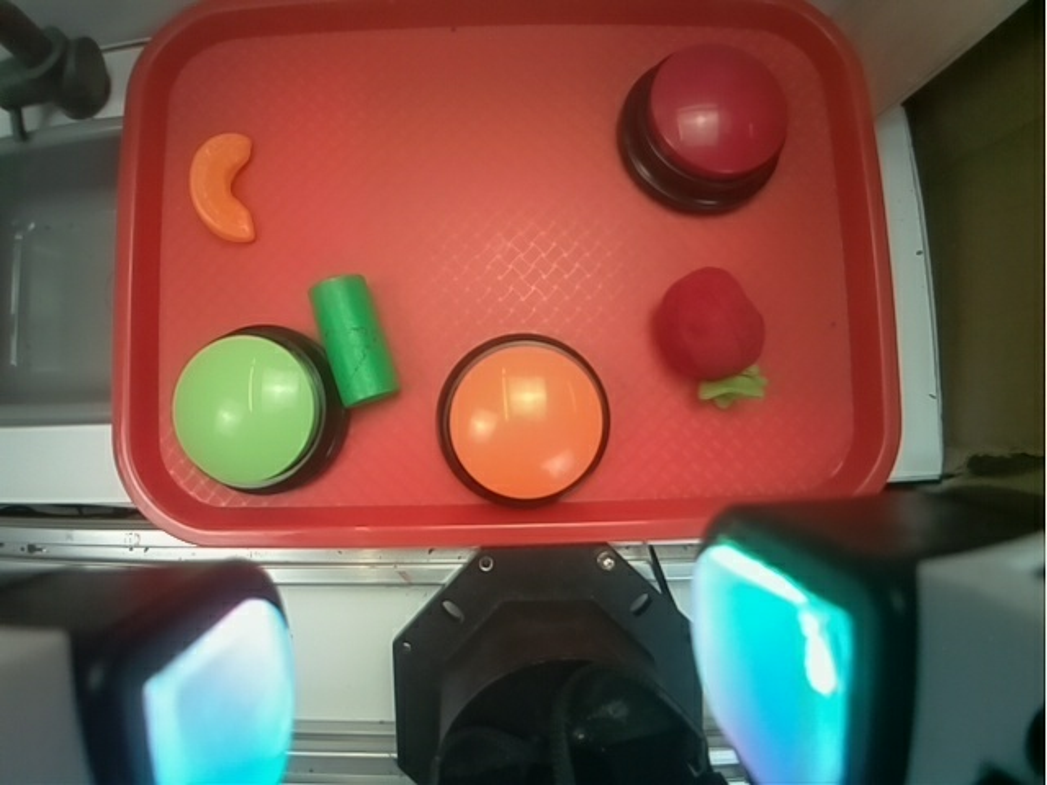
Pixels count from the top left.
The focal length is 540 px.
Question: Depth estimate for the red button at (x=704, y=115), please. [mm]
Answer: 265 mm

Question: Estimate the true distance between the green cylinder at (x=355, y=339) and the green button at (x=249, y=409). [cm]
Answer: 6.1 cm

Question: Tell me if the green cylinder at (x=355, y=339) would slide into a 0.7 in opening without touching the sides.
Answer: no

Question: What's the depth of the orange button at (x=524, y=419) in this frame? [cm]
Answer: 25.6 cm

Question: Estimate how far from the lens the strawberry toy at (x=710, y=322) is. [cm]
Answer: 26.4 cm

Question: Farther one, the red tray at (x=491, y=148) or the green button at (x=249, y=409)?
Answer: the red tray

